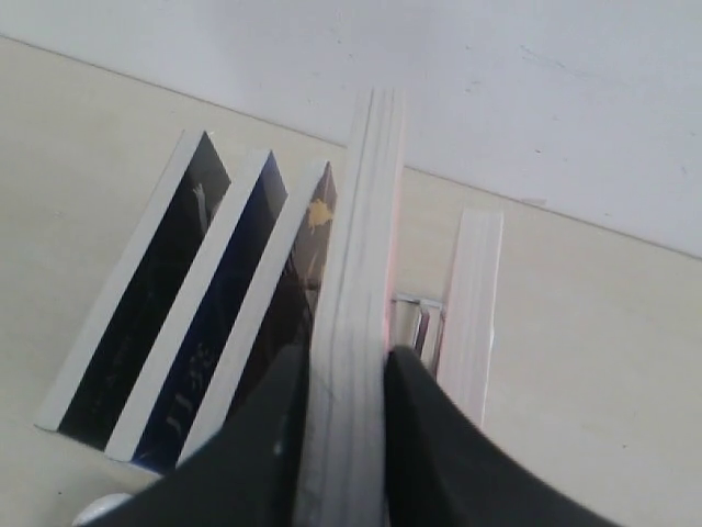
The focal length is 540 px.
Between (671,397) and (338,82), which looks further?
(338,82)

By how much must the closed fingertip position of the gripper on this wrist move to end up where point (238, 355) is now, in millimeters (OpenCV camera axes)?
(-40, 11, 81)

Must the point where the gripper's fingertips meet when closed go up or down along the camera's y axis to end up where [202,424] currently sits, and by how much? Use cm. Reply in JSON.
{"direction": "down", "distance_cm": 3.1}

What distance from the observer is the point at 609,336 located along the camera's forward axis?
41.5cm

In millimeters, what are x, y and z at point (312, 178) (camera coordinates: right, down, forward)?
(-17, -29, 248)

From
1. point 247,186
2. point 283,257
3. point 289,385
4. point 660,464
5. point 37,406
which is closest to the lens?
point 289,385

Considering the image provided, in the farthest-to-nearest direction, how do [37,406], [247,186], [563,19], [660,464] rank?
[37,406] → [660,464] → [563,19] → [247,186]

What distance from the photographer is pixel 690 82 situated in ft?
1.07

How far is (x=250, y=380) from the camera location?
0.20 m

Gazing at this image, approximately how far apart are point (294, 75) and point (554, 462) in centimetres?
36.6

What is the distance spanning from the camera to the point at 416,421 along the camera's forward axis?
0.263 ft

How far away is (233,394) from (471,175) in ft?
1.13

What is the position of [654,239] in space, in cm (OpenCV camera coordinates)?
(25.2, -0.1, 45.1)

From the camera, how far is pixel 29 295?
461 millimetres

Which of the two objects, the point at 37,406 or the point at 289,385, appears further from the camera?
the point at 37,406

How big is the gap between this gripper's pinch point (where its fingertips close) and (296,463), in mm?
48

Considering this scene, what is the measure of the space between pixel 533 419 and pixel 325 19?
33.0 centimetres

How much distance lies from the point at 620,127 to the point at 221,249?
29.4 centimetres

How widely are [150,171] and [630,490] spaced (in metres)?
0.47

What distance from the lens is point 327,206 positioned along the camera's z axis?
262mm

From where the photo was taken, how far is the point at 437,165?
49.2 centimetres

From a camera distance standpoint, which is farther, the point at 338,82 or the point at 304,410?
the point at 338,82

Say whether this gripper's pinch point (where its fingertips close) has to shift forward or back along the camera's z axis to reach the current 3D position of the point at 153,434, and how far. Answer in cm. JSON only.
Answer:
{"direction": "forward", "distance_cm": 7.3}

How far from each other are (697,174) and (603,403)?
0.17m

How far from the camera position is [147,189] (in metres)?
0.51

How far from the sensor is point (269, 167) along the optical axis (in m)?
0.26

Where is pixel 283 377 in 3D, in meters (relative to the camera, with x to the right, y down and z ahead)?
(-0.011, 0.024, 0.094)
